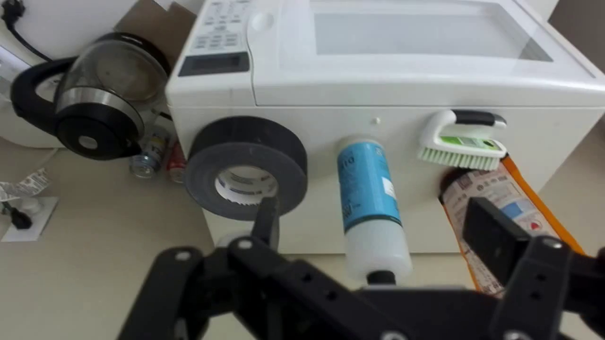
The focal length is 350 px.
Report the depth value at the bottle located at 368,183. 14.7 inches
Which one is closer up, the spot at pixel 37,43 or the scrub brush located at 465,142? the scrub brush located at 465,142
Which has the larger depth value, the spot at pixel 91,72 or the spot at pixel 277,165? the spot at pixel 91,72
